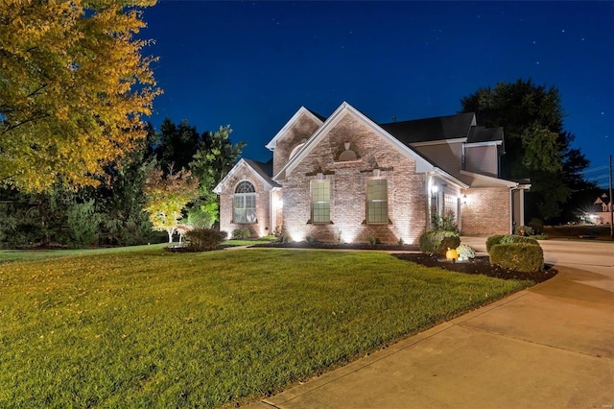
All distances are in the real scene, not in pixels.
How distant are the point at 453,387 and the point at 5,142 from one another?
12762mm

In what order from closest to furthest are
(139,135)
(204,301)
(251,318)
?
1. (251,318)
2. (204,301)
3. (139,135)

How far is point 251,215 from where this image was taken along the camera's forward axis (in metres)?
24.3

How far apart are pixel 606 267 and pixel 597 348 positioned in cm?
850

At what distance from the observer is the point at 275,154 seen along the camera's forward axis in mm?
25516

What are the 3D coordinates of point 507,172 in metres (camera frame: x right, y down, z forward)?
(19.42, -3.12, 38.75)

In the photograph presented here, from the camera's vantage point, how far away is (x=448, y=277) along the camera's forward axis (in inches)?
361

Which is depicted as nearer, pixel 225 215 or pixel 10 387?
pixel 10 387

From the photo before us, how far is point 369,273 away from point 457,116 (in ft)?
63.5

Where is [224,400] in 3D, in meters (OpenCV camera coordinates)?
(-0.71, 1.67, 3.39)

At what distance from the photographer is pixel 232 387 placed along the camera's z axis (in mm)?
3605

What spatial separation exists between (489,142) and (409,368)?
23.6 metres

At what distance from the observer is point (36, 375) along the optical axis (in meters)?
3.88

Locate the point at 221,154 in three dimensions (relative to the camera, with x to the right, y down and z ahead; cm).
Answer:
(-669, -392, 3108)

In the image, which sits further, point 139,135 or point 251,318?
point 139,135

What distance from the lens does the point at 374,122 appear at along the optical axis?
1772 centimetres

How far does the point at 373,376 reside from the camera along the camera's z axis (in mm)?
3900

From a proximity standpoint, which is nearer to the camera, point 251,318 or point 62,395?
point 62,395

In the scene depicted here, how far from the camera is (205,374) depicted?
3.86 metres

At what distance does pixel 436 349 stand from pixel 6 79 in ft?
38.9

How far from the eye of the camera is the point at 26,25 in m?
8.70

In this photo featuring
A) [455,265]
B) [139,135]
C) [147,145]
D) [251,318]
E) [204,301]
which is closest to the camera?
[251,318]

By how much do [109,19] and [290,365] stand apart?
35.7 ft
